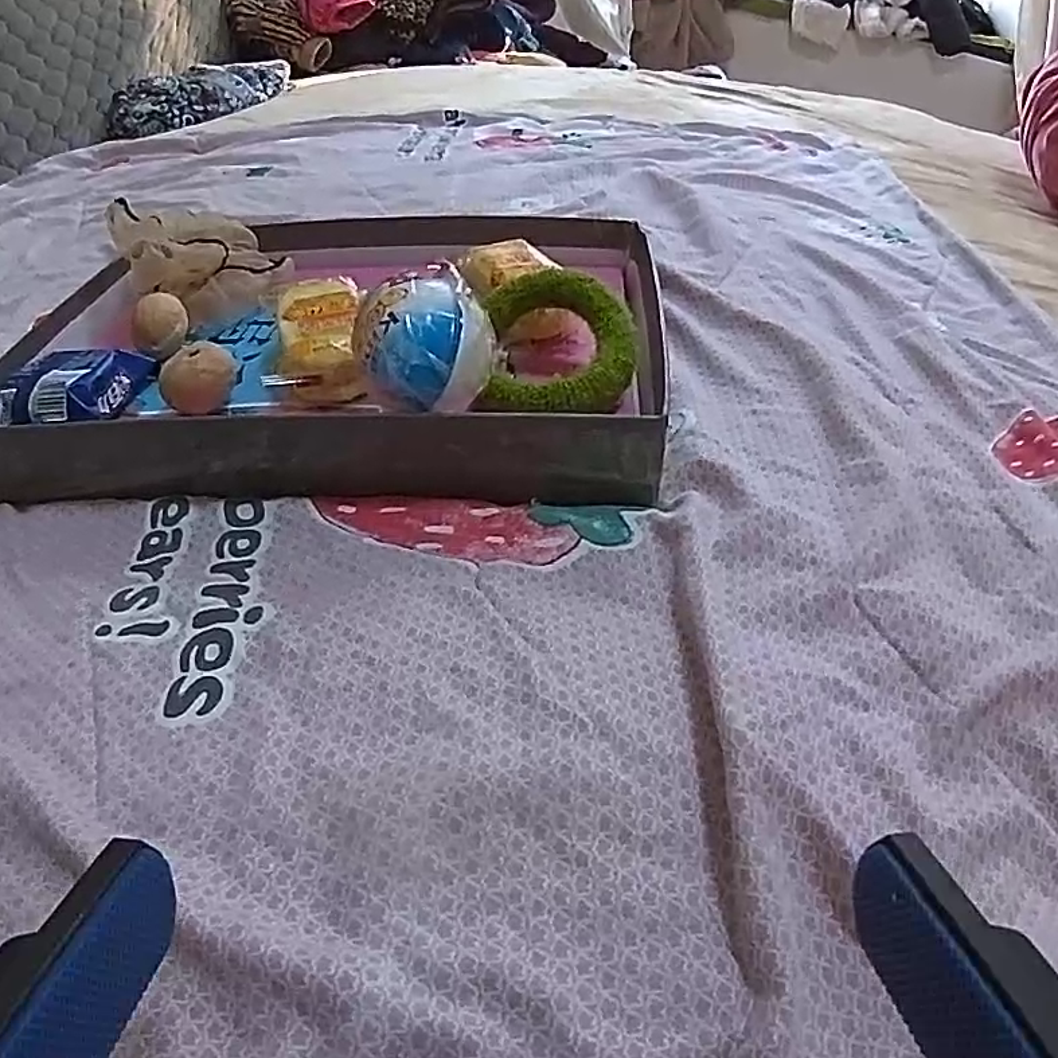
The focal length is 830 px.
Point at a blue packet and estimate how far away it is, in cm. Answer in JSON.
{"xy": [71, 386], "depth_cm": 30.4}
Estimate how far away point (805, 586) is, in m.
0.24
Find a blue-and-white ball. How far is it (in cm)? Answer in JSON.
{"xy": [424, 339], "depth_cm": 25.9}
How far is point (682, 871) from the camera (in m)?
0.16
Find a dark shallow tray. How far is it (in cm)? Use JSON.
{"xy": [313, 473], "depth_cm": 28.1}
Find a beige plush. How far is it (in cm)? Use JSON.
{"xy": [179, 248], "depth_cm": 36.8}
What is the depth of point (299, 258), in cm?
44.6
